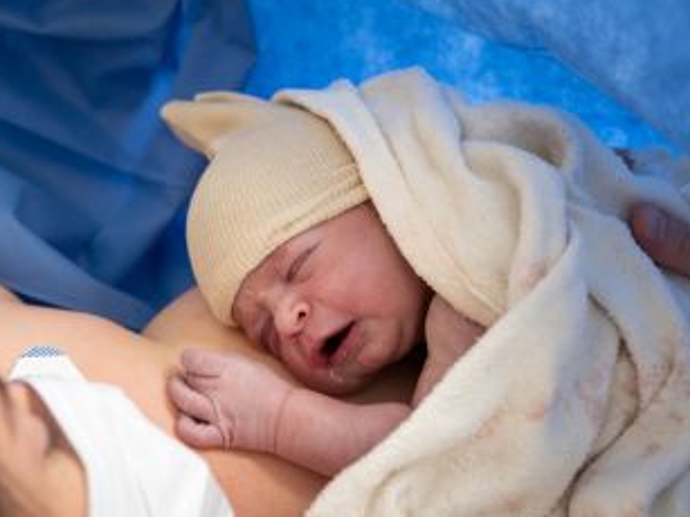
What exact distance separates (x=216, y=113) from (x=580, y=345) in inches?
12.4

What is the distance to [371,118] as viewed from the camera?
2.87ft

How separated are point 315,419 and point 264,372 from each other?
4cm

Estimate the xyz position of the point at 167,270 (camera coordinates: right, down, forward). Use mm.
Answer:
(-131, 9, 1044)

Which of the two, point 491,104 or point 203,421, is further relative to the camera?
point 491,104

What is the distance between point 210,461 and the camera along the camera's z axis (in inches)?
29.2

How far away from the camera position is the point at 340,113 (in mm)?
877

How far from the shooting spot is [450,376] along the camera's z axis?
728mm

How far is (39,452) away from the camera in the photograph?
0.51 m

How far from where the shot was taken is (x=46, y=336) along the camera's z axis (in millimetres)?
759

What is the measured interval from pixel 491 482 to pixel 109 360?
0.70 feet

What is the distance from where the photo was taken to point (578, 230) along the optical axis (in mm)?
794

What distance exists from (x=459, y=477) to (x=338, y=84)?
11.9 inches

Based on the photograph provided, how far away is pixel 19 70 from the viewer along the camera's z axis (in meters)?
1.00

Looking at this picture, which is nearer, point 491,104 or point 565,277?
point 565,277

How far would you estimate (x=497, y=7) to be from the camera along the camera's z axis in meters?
0.77

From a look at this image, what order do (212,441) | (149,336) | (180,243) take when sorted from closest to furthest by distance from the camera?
(212,441) < (149,336) < (180,243)

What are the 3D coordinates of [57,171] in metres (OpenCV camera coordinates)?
(-0.20, -0.06, 1.01)

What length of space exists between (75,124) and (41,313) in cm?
25

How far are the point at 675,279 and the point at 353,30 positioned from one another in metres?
0.33

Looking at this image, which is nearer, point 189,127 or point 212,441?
point 212,441

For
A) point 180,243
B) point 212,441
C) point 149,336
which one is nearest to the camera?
point 212,441

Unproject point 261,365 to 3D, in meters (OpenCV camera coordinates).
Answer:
(-0.05, 0.06, 0.83)
